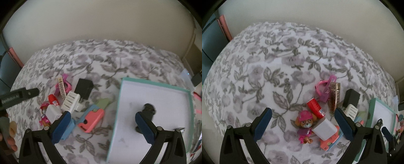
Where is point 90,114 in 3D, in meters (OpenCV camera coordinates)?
(-0.029, 0.059, 0.173)

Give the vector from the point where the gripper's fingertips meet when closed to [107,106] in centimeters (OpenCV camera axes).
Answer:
(1.2, 0.9, 6.7)

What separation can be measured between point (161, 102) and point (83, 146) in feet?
0.803

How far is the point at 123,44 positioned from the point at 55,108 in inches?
15.30

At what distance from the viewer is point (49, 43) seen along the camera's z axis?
0.459 meters

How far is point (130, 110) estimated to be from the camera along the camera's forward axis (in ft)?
0.596

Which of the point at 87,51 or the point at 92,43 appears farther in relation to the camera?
the point at 92,43

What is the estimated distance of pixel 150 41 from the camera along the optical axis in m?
0.325

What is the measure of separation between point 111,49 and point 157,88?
9.74 inches

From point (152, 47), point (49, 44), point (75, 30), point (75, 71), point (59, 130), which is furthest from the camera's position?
point (49, 44)

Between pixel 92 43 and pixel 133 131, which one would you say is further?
pixel 92 43

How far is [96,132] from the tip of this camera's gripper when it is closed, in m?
0.081

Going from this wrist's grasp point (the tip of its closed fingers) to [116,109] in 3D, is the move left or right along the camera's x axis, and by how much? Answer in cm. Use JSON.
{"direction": "right", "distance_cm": 3.5}

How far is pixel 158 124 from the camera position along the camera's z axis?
0.491ft

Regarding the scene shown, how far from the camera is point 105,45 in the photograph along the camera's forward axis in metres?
0.335

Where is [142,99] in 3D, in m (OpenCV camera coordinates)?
(0.110, 0.028, 0.191)

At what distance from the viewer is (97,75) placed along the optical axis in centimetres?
24.8

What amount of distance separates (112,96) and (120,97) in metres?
0.023

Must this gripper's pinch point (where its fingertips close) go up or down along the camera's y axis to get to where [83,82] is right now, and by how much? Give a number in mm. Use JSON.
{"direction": "up", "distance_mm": 53}

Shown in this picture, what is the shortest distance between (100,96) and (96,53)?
19.5cm

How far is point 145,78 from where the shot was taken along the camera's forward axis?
22.5 cm

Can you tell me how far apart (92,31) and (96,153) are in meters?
0.548

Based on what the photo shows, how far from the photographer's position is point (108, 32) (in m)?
0.357

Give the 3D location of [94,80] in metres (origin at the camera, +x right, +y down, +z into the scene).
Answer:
(-0.026, -0.025, 0.240)

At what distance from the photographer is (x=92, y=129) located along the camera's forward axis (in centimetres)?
17.2

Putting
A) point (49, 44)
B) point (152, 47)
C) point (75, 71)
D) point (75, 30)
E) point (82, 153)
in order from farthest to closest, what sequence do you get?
point (49, 44) → point (75, 30) → point (152, 47) → point (75, 71) → point (82, 153)

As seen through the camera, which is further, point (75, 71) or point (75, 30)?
point (75, 30)
